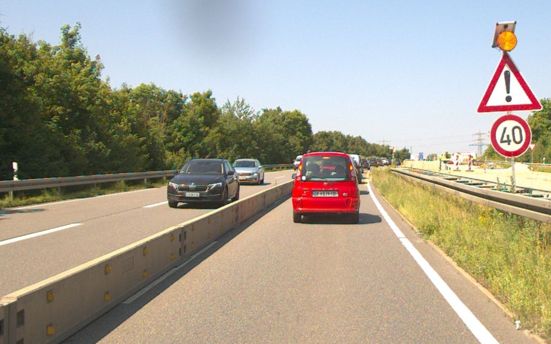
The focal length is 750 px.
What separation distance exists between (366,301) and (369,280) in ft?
4.41

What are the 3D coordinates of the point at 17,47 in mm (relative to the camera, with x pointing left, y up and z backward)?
(10818, 5008, -32848)

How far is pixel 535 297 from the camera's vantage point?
7256 millimetres

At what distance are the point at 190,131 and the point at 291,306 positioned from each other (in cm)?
5825

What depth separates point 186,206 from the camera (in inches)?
946

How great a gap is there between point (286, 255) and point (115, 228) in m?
5.99

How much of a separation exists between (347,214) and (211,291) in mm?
9695

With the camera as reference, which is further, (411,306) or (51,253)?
(51,253)

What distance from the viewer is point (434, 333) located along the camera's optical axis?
667 centimetres

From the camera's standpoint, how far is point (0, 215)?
20.7 metres

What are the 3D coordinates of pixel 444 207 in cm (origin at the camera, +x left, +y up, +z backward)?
(-402, -81, -1761)

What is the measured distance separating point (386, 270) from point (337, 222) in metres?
7.62

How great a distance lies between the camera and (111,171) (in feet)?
126

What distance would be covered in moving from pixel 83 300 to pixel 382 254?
640 cm

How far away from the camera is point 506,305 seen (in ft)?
24.8

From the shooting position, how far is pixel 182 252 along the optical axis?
36.8 ft

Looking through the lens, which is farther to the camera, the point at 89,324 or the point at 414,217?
the point at 414,217

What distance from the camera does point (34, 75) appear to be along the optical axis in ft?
107

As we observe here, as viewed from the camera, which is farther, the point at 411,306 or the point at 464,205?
the point at 464,205

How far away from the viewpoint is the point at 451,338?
6.48 meters

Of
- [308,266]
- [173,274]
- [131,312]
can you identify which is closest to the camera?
[131,312]

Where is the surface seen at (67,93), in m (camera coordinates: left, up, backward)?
(10.14, 3.70, -38.04)

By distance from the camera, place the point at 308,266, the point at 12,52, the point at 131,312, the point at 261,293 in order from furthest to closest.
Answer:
1. the point at 12,52
2. the point at 308,266
3. the point at 261,293
4. the point at 131,312
